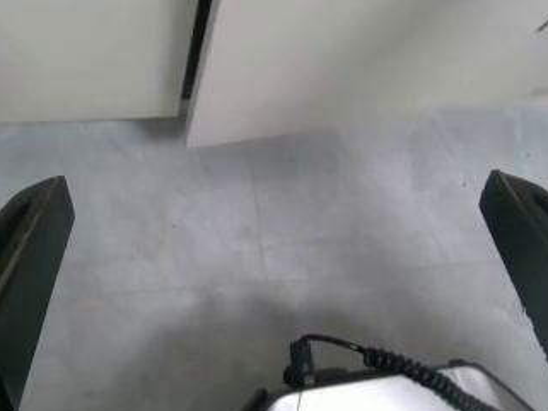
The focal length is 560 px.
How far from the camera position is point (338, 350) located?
0.817m

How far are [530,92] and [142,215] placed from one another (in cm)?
59.3

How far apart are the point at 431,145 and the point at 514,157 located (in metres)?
0.159

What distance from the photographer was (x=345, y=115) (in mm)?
810

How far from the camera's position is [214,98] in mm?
681

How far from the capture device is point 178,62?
0.607m

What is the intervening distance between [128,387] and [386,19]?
56.4cm

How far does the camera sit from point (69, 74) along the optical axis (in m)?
0.591

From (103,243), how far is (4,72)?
0.292 metres

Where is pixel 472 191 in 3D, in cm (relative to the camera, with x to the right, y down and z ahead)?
(32.8, -2.3, 95.2)

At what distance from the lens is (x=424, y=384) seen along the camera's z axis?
59.8 cm

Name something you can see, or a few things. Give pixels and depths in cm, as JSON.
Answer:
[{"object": "grey floor", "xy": [258, 227], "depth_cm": 84.3}]

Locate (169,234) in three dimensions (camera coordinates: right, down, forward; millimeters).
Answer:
(-156, 42, 807)

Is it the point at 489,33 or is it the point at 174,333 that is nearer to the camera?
the point at 489,33

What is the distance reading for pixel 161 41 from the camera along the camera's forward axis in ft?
1.850

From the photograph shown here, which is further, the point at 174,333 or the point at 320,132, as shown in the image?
the point at 320,132

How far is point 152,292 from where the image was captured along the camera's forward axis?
0.780m

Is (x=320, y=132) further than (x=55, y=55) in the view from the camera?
Yes
